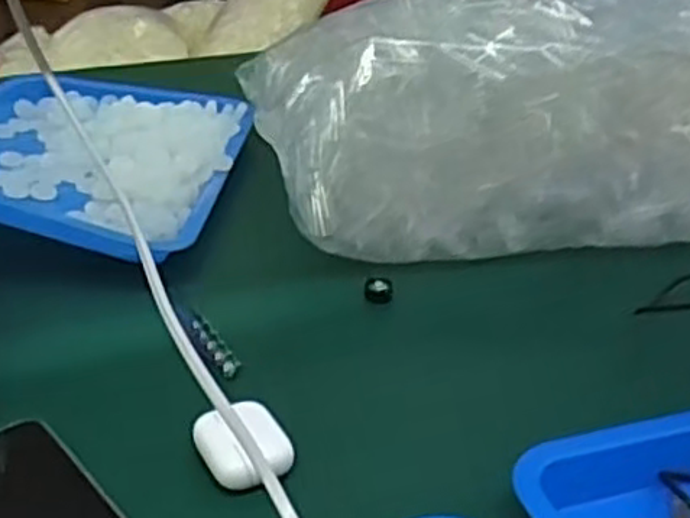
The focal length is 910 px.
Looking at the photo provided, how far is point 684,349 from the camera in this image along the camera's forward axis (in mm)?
619

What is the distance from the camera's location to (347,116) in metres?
0.718

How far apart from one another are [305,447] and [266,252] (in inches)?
8.71

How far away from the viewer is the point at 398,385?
23.97 inches

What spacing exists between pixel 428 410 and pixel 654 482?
0.142 m

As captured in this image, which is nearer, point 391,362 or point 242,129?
point 391,362

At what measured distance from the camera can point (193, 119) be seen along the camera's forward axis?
3.028 feet

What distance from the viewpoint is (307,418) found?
570mm

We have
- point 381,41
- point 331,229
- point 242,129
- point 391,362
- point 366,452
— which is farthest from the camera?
point 242,129

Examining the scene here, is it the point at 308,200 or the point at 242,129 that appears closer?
the point at 308,200

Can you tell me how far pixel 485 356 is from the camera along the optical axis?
632 mm

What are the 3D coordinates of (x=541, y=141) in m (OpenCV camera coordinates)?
(0.159, -0.095, 0.741)

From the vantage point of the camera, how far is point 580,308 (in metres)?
0.686

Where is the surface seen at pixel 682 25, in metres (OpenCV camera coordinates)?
(0.300, -0.208, 0.818)

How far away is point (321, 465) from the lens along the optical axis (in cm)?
53.3

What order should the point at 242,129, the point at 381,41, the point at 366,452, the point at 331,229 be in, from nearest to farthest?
the point at 366,452, the point at 331,229, the point at 381,41, the point at 242,129

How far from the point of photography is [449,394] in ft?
1.950

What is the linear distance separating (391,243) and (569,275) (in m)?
0.148

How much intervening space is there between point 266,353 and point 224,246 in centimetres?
13.9

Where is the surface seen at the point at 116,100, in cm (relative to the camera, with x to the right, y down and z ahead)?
(-24.1, -16.7, 96.2)

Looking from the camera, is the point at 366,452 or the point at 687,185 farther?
the point at 687,185

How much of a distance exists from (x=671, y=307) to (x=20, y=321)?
47.5cm

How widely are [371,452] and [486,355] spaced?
0.417 feet
